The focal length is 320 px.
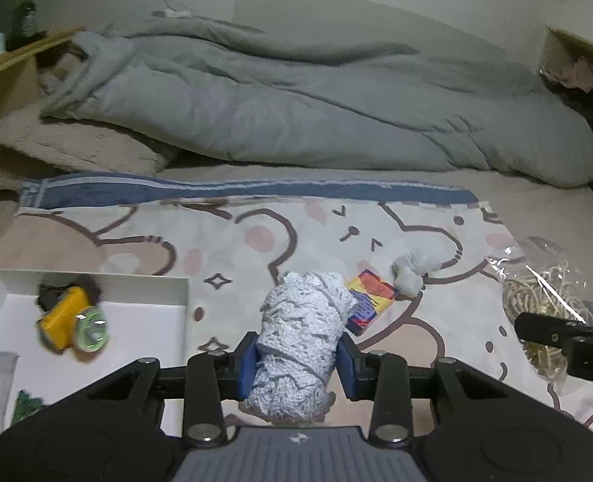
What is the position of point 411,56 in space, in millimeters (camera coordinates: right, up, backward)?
(381, 626, -893)

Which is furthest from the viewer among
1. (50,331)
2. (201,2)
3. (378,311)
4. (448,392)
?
(201,2)

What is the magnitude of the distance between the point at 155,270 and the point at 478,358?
1.506ft

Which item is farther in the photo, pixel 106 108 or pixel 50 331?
pixel 106 108

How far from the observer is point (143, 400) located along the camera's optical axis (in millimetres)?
69

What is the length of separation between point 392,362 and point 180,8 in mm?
1193

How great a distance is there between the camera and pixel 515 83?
0.912 metres

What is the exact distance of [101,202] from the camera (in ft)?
1.596

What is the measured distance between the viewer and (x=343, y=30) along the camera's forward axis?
93.9 centimetres

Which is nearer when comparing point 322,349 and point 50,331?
point 322,349

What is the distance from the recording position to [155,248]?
0.440m

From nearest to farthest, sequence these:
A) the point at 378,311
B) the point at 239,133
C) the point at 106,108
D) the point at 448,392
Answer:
the point at 448,392, the point at 378,311, the point at 106,108, the point at 239,133

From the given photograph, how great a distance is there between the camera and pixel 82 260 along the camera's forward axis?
0.402 metres

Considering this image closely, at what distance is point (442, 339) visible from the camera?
1.232ft

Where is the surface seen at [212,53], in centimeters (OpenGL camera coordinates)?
(-20.6, 46.9, -67.2)

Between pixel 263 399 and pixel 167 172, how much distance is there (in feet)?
2.041

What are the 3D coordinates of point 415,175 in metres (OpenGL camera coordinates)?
(0.280, 0.158, -0.709)

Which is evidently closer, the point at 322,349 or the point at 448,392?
the point at 448,392

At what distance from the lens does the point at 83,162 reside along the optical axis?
0.483 metres

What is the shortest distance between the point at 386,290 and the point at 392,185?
0.299m

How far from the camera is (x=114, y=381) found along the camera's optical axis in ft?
0.253

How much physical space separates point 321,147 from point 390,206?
0.691 ft

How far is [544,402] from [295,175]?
608 millimetres
